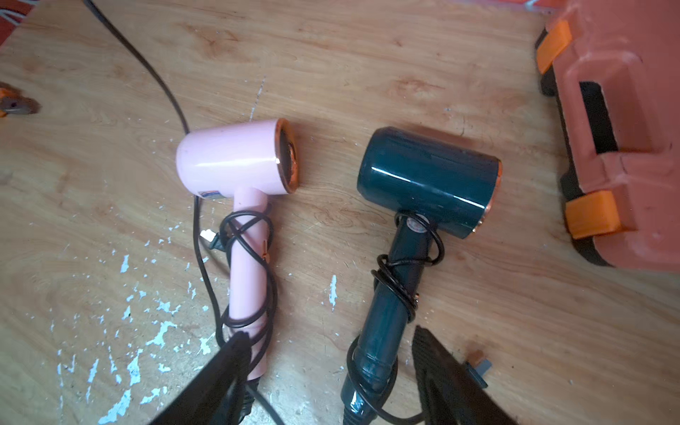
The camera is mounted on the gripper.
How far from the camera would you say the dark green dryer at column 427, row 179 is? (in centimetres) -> 18.7
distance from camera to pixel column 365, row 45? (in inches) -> 12.3
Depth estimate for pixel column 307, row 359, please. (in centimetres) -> 23.0
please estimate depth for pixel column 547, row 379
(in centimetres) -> 20.2
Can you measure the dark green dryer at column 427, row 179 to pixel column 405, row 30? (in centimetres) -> 22.8
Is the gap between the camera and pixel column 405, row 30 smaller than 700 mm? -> Yes
